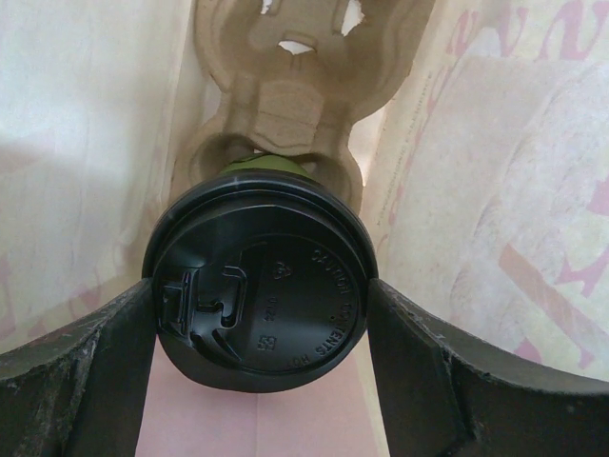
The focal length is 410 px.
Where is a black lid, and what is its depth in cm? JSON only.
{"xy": [259, 262], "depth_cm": 13.8}
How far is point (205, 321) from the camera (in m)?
0.143
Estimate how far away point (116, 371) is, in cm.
10.0
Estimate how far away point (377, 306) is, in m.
0.131
